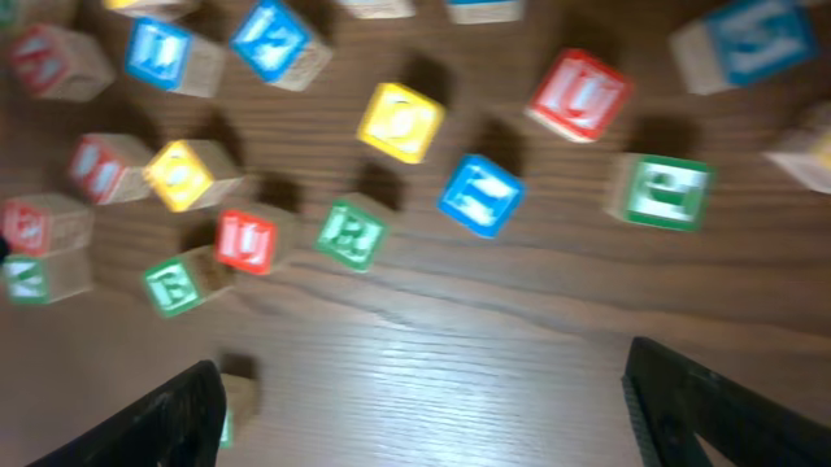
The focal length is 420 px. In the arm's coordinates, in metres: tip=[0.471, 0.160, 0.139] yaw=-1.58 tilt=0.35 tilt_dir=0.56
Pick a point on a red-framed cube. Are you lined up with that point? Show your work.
Red-framed cube: at (111, 160)
Spot straight below the gripper: (462, 259)
Offset right in the image ≈ -0.194 m
Offset up in the image ≈ 0.054 m
Image right, in the arm's axes = (cos(yaw), sin(yaw)) = (cos(-1.58), sin(-1.58)) = (-0.009, -1.000)
Image up, in the arm's axes = (-sin(yaw), cos(yaw)) = (1.000, -0.009)
Move = offset right × image right + offset up × image up = -0.194 × (-0.009, -1.000) + 0.054 × (1.000, -0.009) = (0.056, 0.194) m
New position = tip + move = (0.471, 0.160) + (0.056, 0.194) = (0.527, 0.354) m
Distance to move = √(0.056² + 0.194²) = 0.202 m
Lined up (within 0.02 m)? 0.202 ≥ 0.02, so no
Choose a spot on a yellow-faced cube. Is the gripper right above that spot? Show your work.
Yellow-faced cube: at (405, 116)
Spot straight below the gripper: (462, 259)
Offset right in the image ≈ -0.025 m
Offset up in the image ≈ 0.074 m
Image right, in the arm's axes = (cos(yaw), sin(yaw)) = (cos(-1.58), sin(-1.58)) = (-0.009, -1.000)
Image up, in the arm's axes = (-sin(yaw), cos(yaw)) = (1.000, -0.009)
Move = offset right × image right + offset up × image up = -0.025 × (-0.009, -1.000) + 0.074 × (1.000, -0.009) = (0.074, 0.024) m
New position = tip + move = (0.471, 0.160) + (0.074, 0.024) = (0.545, 0.184) m
Distance to move = √(0.074² + 0.024²) = 0.078 m
Lined up (within 0.02 m)? 0.078 ≥ 0.02, so no
